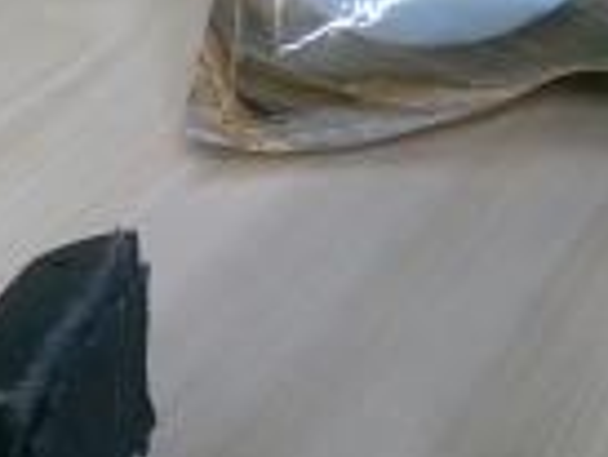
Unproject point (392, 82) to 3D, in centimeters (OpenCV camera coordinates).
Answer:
(2.0, -3.3, 21.8)

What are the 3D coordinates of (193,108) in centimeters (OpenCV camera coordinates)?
(-2.5, -2.7, 22.3)

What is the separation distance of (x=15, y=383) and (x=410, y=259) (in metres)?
0.137

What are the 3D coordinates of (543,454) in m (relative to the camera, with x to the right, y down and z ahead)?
(0.044, 0.042, 0.175)

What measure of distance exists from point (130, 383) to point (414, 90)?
0.138 m

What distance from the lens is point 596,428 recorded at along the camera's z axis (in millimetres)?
178

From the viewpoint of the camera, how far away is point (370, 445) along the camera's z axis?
175 millimetres

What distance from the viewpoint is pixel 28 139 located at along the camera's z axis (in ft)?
0.721

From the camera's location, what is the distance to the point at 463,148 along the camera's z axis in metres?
0.223

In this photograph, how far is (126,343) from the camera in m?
0.093

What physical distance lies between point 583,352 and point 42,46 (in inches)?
5.80

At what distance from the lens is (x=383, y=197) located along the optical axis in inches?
8.37

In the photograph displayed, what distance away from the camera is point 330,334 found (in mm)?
189

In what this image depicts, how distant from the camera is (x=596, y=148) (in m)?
0.224

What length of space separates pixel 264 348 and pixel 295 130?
2.16 inches

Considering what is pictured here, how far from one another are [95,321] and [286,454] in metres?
0.095

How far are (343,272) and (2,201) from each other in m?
0.075

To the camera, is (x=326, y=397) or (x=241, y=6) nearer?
(x=326, y=397)

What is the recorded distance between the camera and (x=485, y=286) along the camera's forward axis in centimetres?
19.8
